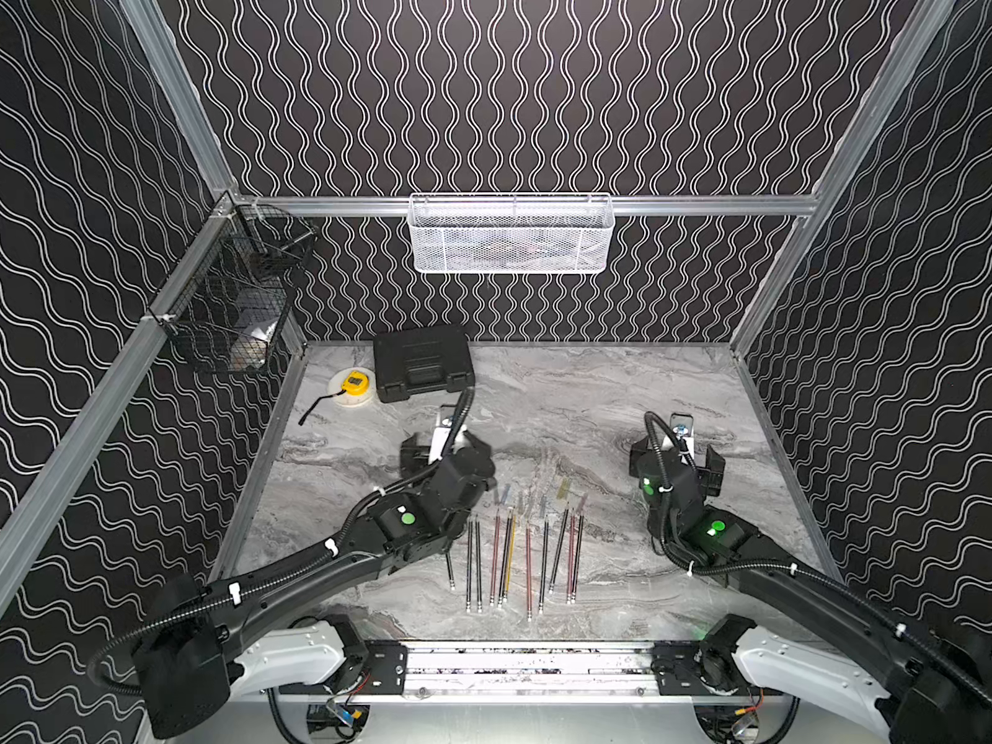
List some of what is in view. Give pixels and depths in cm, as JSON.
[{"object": "dark blue pencil", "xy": [505, 553], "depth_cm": 87.9}, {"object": "black plastic tool case", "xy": [407, 361], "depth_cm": 111.8}]
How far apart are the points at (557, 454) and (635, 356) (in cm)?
37.6
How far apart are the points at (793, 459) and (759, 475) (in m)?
0.13
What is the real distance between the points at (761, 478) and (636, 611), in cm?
40.4
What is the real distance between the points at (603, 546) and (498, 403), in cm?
40.0
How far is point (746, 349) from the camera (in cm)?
124.8
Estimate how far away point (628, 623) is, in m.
0.81
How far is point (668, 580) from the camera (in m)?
0.85
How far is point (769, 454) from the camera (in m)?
1.02
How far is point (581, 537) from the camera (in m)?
0.90
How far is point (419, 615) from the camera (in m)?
0.82
